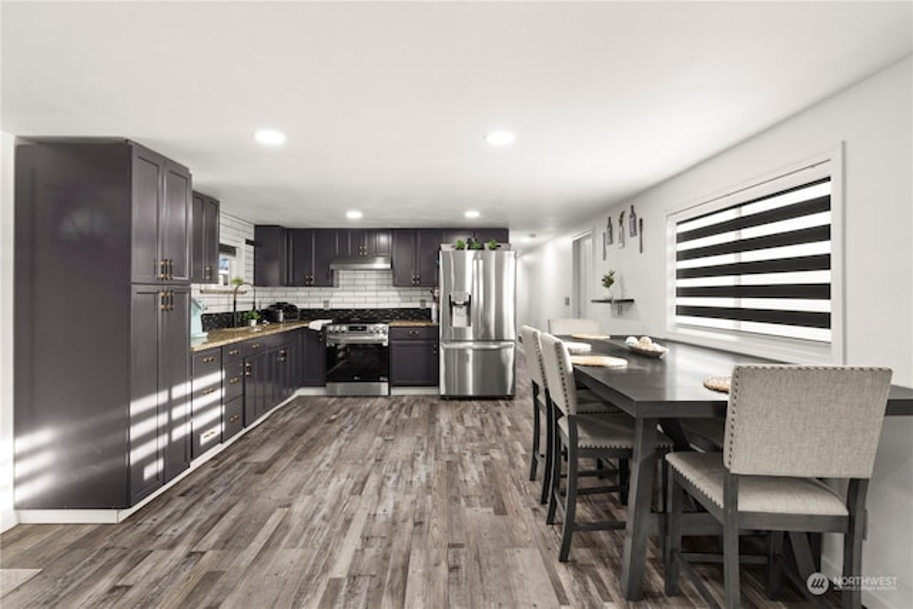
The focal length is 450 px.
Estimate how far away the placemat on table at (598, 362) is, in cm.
232.4
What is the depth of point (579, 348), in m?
2.912
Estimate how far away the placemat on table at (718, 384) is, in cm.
178.9
